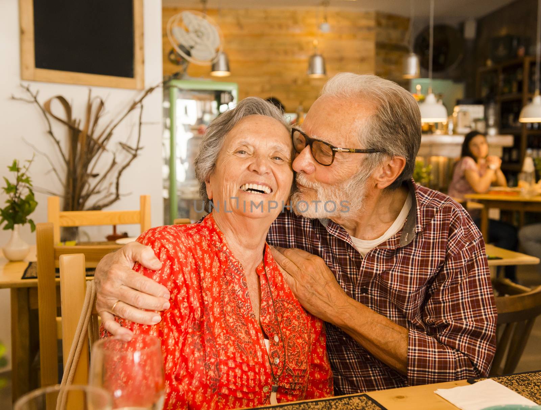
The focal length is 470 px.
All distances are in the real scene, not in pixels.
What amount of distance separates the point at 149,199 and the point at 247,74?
5.27 m

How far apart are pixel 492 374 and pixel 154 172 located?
2.75 meters

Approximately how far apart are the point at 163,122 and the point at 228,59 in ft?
4.80

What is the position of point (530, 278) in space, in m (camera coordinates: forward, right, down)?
(5.48, 3.06, 0.86)

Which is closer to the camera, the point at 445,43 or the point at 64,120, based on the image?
the point at 64,120

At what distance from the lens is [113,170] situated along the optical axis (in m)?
3.61

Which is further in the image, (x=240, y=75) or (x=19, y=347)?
(x=240, y=75)

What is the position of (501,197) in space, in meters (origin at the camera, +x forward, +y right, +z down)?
(5.43, 2.70, -0.09)

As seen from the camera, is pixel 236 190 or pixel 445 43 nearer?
pixel 236 190

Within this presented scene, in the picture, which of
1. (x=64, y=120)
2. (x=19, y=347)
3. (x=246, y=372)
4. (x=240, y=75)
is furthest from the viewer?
(x=240, y=75)

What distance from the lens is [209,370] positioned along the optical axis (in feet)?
3.89

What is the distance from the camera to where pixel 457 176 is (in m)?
5.82

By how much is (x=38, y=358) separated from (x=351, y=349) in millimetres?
1769

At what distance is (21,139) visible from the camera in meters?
3.26

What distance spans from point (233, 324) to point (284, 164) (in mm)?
525

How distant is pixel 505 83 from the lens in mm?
8367

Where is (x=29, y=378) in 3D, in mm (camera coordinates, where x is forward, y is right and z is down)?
(2266, -1173, 846)

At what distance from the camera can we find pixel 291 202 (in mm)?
1650

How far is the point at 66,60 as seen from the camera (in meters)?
3.37

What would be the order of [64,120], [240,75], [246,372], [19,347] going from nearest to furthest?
[246,372]
[19,347]
[64,120]
[240,75]

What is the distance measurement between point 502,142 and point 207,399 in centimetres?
773

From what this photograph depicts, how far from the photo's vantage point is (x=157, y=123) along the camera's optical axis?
3742 millimetres

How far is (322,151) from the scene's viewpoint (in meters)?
1.57
